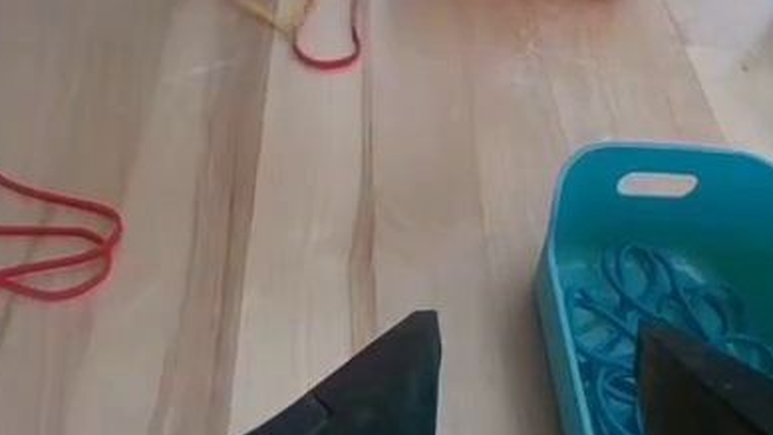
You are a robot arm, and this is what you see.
Does the part of the teal basket at (x=742, y=231) lie within pixel columns width / 2 to width? Answer: Yes
To centre the teal basket at (x=742, y=231) in view, should the wrist camera pan left or right? Answer: Right
